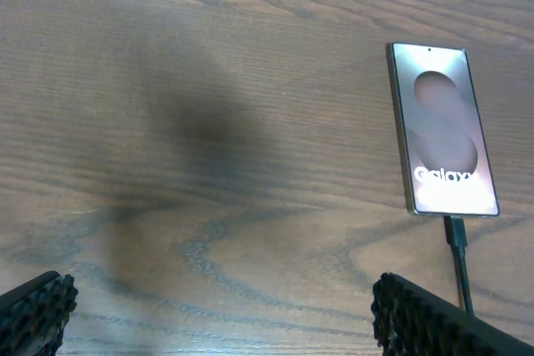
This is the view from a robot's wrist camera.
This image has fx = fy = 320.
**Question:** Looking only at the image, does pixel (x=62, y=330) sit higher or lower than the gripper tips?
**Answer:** Pixel (x=62, y=330) is lower in the image.

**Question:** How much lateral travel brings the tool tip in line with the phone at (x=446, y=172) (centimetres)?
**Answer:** Maybe 19.0 centimetres right.

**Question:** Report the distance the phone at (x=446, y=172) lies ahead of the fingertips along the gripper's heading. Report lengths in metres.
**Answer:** 0.176 metres forward.

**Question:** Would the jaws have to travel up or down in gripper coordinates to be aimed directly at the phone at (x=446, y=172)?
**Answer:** It's down in the gripper's frame.

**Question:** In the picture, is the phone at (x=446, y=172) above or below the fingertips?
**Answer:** The phone at (x=446, y=172) appears above the fingertips in the picture.

